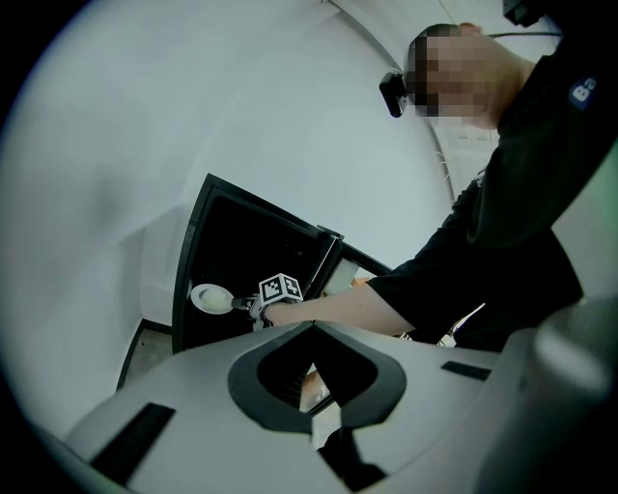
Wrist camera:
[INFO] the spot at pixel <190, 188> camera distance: 57 cm
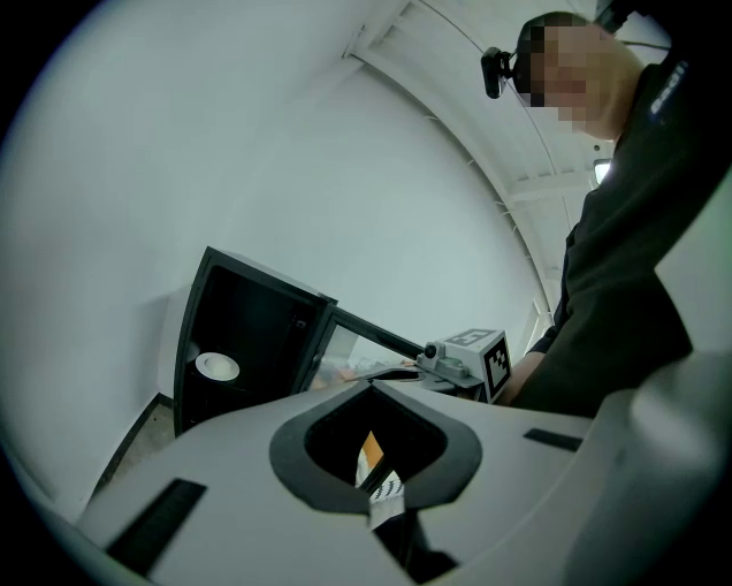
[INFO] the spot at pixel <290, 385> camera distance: 44 cm
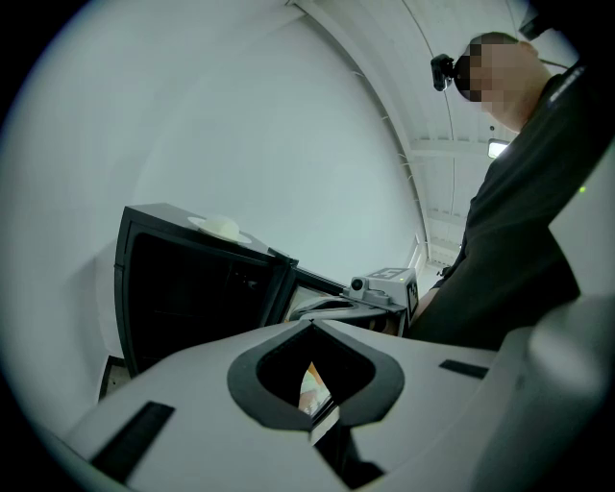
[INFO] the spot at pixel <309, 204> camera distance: 94 cm
